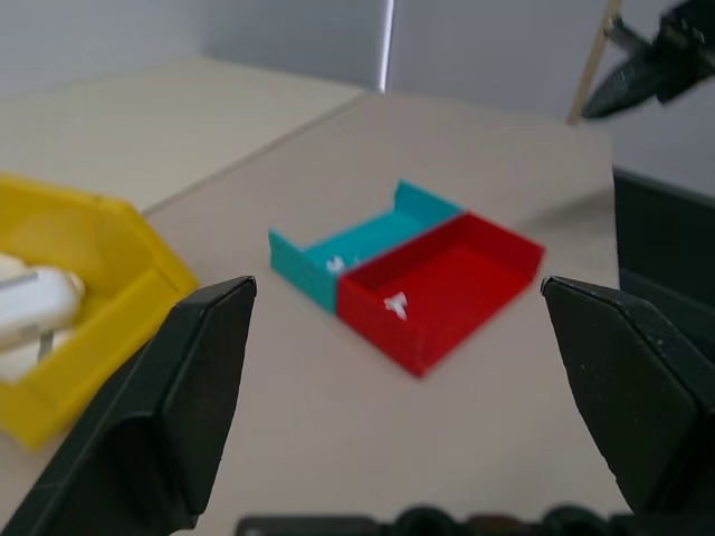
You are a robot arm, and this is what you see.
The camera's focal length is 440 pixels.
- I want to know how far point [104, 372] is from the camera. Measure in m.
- The camera is 0.203 m from point [104, 372].
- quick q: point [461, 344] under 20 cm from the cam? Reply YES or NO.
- NO
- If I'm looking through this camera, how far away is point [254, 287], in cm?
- Around 10.1 cm.
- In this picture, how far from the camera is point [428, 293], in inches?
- Somewhere near 12.0 in.
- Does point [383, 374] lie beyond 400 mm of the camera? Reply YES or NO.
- NO
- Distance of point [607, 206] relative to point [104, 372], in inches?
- I get 18.6 in.
